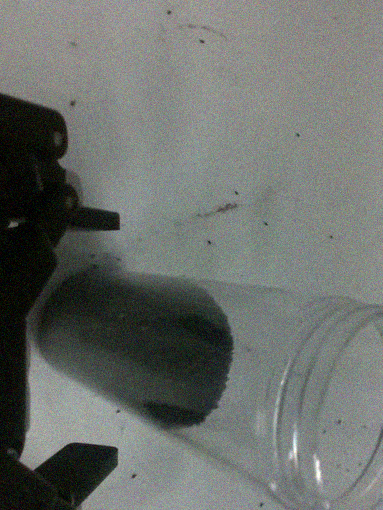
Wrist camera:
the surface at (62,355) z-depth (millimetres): 237
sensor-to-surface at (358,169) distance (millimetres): 424
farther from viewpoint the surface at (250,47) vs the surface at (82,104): surface at (250,47)
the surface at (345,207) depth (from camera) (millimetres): 415
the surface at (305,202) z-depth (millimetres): 383
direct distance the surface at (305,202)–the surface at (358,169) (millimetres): 76
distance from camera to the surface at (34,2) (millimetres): 249
